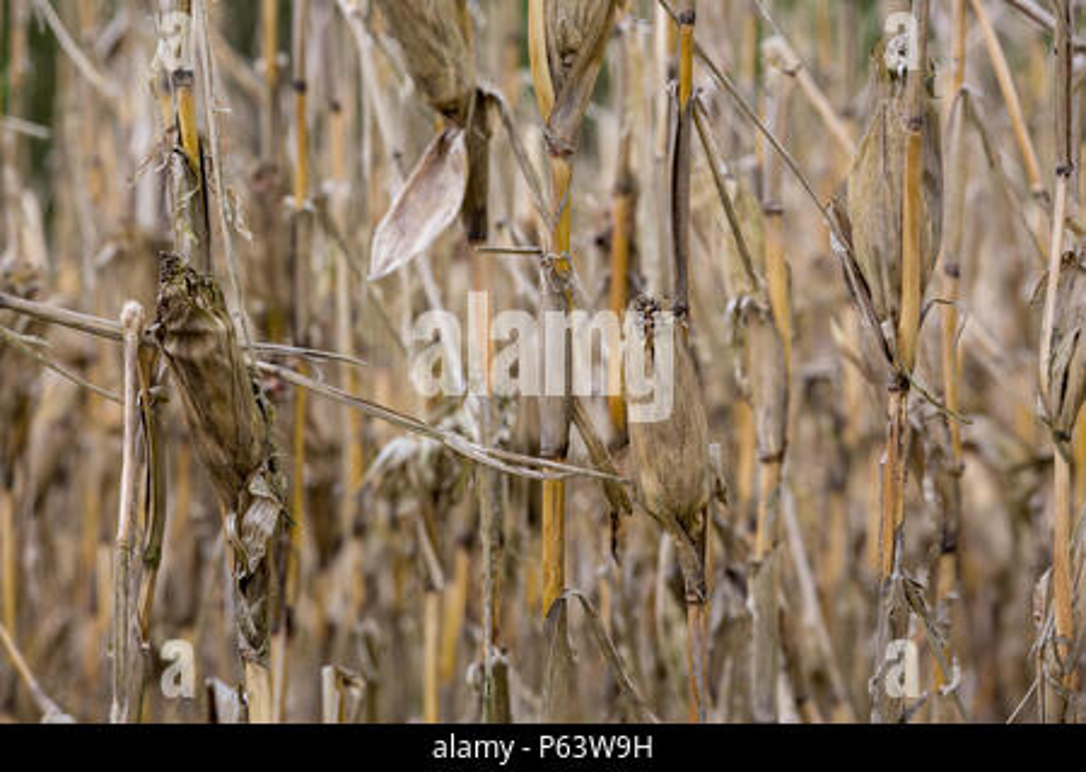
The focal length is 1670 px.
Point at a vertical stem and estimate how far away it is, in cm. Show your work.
Position in the image: (558, 486)
Endpoints: (544, 616), (563, 158)
Size in pixels = √((563 - 544)² + (616 - 158)²) = 458 px
Actual size ≈ 30.9 cm
Depth = focal length × actual size / size in pixels = 1670 × 30.9 / 458 = 112.7 cm
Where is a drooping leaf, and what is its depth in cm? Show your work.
Position in the image: (423, 206)
Endpoints: (375, 281), (462, 131)
Size in pixels = √((462 - 375)² + (281 - 131)²) = 173 px
Actual size ≈ 11.4 cm
Depth = focal length × actual size / size in pixels = 1670 × 11.4 / 173 = 110.0 cm
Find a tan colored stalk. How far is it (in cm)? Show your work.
Position in the image: (129, 529)
Endpoints: (124, 722), (133, 302)
Size in pixels = √((133 - 124)² + (722 - 302)²) = 420 px
Actual size ≈ 26.4 cm
Depth = focal length × actual size / size in pixels = 1670 × 26.4 / 420 = 105.0 cm
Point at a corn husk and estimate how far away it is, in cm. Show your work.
Position in the image: (228, 435)
Endpoints: (174, 256), (266, 657)
Size in pixels = √((266 - 174)² + (657 - 256)²) = 411 px
Actual size ≈ 25.0 cm
Depth = focal length × actual size / size in pixels = 1670 × 25.0 / 411 = 101.6 cm
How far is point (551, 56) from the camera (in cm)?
106.5
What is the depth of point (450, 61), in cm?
107.1
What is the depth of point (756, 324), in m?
1.375
